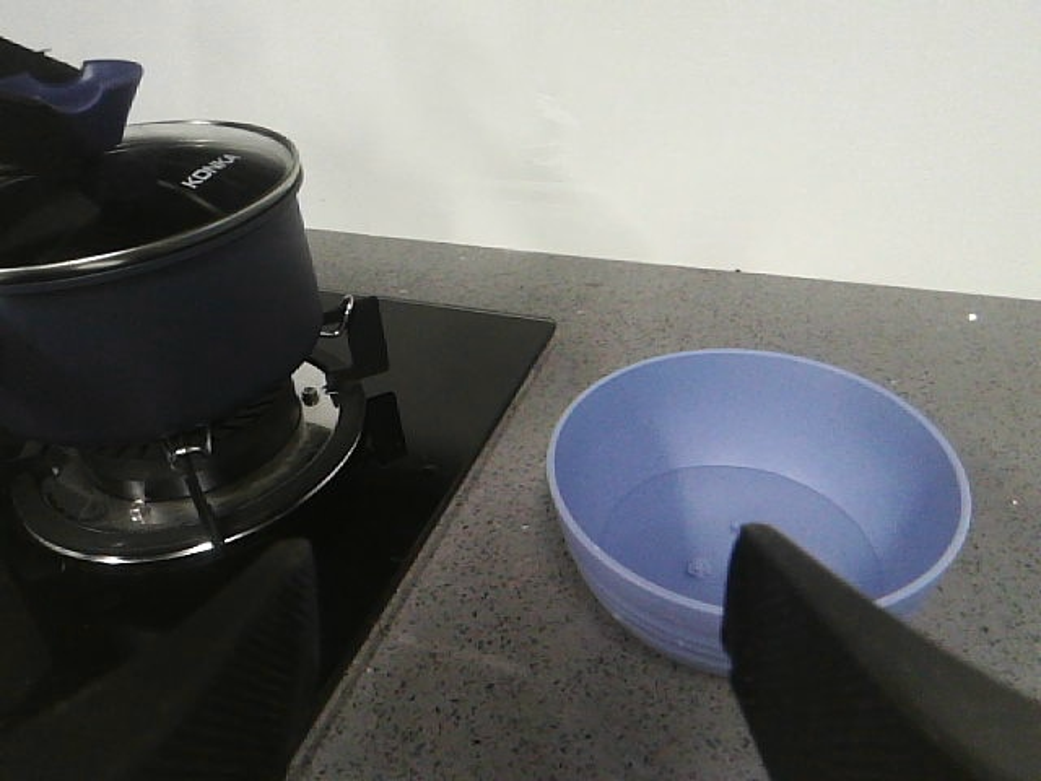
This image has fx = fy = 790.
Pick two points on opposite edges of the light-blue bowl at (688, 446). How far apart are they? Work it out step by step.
True size ~ 14.5 cm
Edges: (572, 553), (940, 433)
Size in the image = sqrt((940 - 572)**2 + (553 - 433)**2) = 387 px
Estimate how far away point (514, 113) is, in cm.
56.4
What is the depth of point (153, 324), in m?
0.30
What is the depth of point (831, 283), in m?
0.55
